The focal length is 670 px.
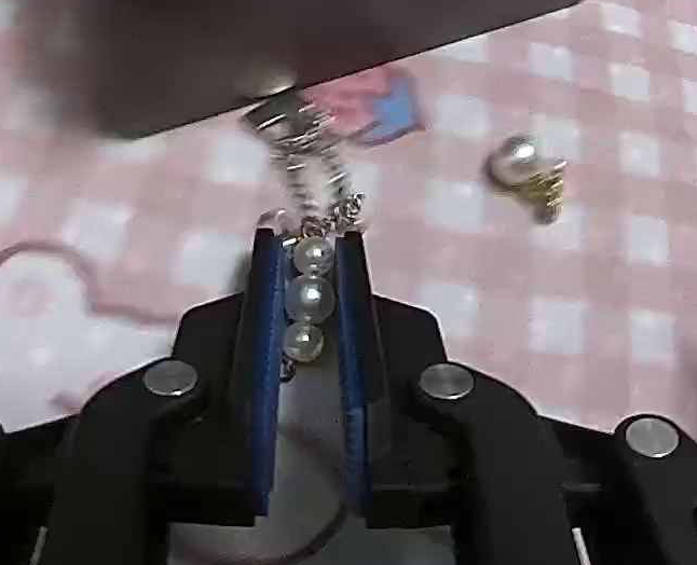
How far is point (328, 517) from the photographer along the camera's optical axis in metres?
0.115

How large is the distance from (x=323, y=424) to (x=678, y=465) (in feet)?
0.217

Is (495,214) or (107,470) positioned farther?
(495,214)

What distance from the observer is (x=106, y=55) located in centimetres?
10.9

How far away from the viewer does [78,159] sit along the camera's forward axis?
5.16 inches

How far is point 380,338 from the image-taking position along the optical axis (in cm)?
9.5

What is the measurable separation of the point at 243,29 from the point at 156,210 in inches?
1.59

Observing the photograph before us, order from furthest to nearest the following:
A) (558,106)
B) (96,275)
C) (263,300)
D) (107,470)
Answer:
(558,106) > (96,275) > (263,300) > (107,470)

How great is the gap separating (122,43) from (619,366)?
0.117 metres

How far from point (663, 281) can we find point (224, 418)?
0.106 meters

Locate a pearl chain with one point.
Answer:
[308, 299]

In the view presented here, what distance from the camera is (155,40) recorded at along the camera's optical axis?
4.34 inches

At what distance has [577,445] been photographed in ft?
0.267

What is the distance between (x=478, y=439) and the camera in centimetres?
7.6

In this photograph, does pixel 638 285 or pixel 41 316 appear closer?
pixel 41 316

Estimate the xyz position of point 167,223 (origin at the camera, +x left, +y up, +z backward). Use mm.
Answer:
(36, 11, -130)

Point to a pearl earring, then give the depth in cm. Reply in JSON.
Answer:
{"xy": [527, 167], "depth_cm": 14.1}

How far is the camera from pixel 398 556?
11.4cm

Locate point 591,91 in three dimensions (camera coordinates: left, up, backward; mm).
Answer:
(-64, 46, -159)
